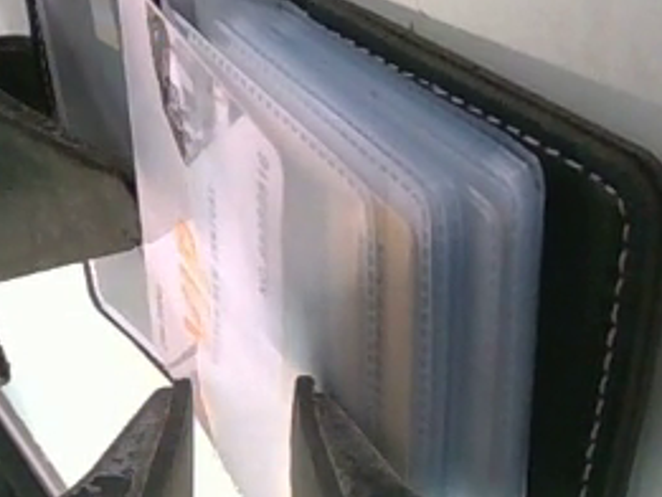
The point at (11, 173) lies at roughly 20.8 centimetres from the camera.
Of the point at (483, 386) and the point at (6, 320), the one farther from the camera is the point at (6, 320).
The point at (607, 493) appears at a camera distance of 12.0 centimetres.
From the point at (610, 432) to the point at (6, 320) it is 31.0 centimetres.
